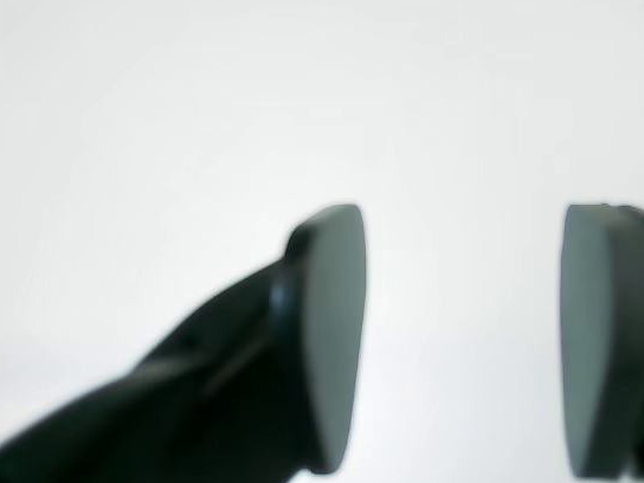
camera depth of the point at (411, 418): 22 cm
camera depth of the point at (71, 224): 31 cm
camera depth of the point at (10, 328): 30 cm
camera depth of the point at (2, 352): 30 cm
camera depth of the point at (98, 212): 31 cm
camera depth of the point at (356, 23): 29 cm
the point at (90, 19) depth: 36 cm
